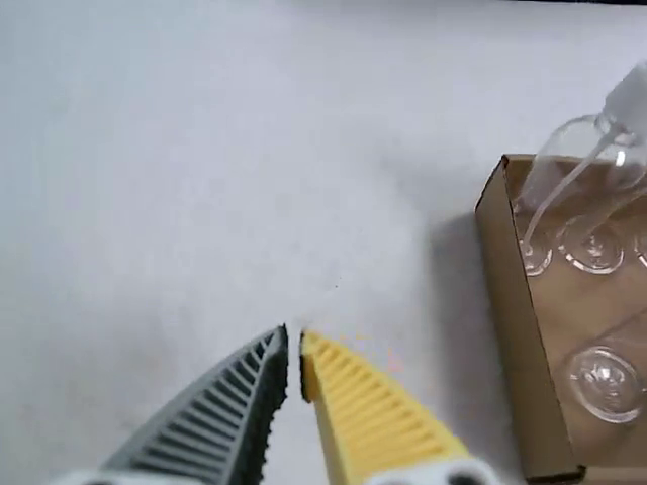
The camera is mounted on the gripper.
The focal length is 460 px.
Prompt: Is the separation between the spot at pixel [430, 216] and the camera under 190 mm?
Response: no

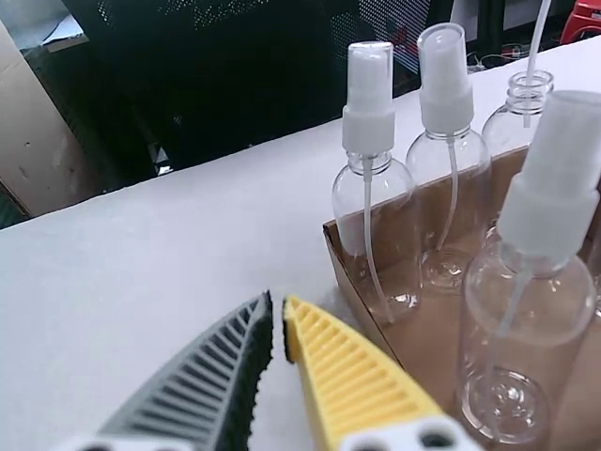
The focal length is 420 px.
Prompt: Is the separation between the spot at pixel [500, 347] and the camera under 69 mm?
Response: no

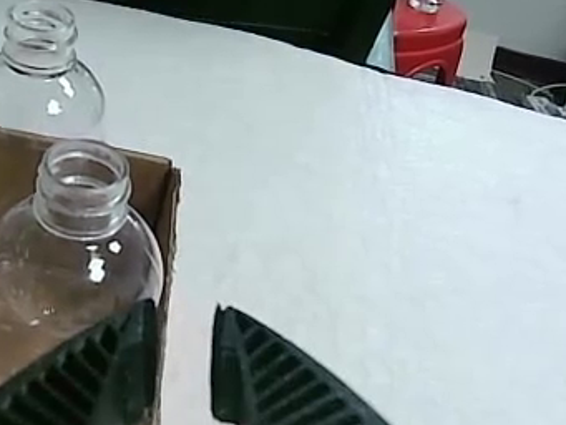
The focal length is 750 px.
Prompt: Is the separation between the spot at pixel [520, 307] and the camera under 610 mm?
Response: yes

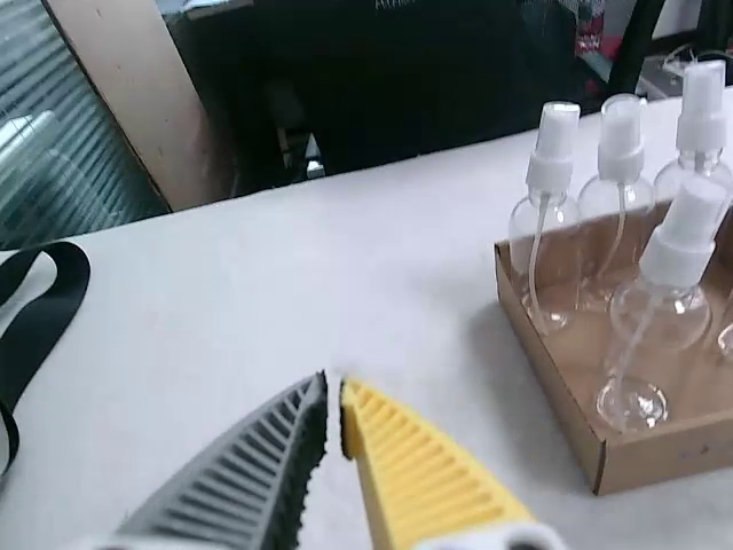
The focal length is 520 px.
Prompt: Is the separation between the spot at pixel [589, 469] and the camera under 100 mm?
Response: no

